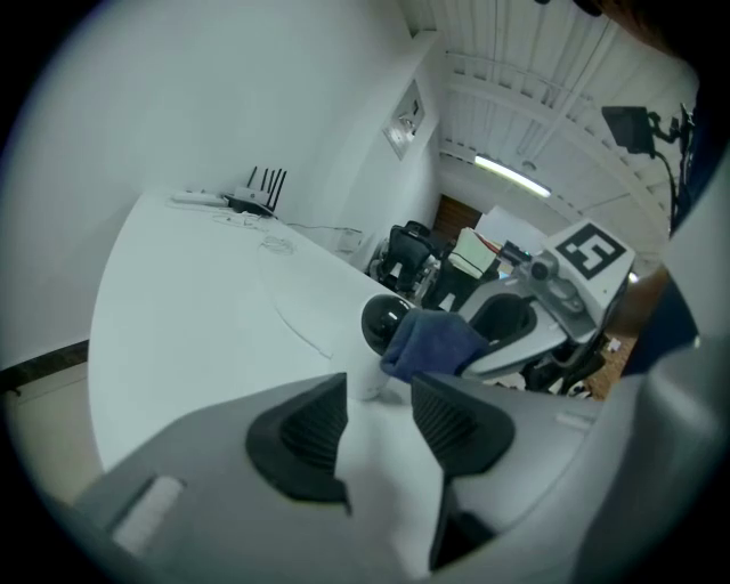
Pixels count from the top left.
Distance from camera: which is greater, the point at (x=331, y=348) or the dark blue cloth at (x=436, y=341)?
the point at (x=331, y=348)

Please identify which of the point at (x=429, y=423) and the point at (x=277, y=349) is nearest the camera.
the point at (x=429, y=423)

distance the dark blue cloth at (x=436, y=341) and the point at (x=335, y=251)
132.0 centimetres

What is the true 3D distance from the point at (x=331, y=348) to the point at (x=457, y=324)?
16.3 centimetres

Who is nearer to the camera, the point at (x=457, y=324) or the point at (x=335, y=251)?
the point at (x=457, y=324)

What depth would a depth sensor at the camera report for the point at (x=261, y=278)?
27.9 centimetres

